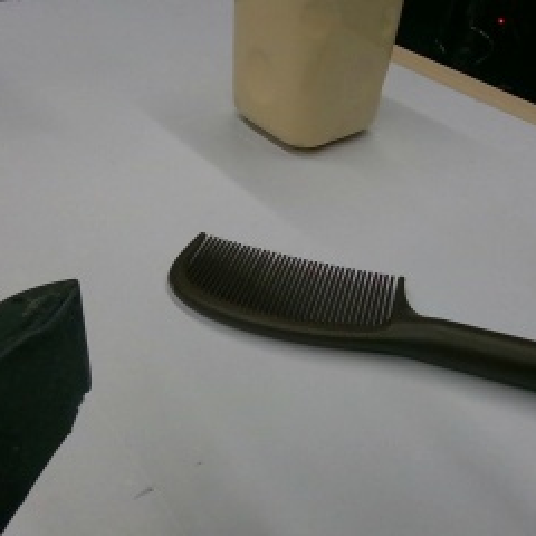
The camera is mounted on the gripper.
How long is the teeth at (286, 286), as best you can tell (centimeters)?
9.2 centimeters
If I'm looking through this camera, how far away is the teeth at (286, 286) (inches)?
8.7 inches
